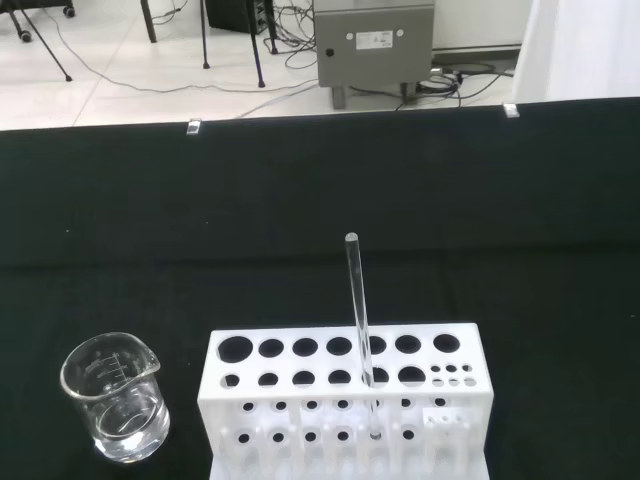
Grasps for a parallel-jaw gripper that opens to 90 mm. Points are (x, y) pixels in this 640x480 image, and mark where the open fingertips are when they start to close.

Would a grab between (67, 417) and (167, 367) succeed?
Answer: Yes

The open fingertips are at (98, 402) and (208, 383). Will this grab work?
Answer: No

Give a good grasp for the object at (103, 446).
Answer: [[60, 411], [165, 358]]

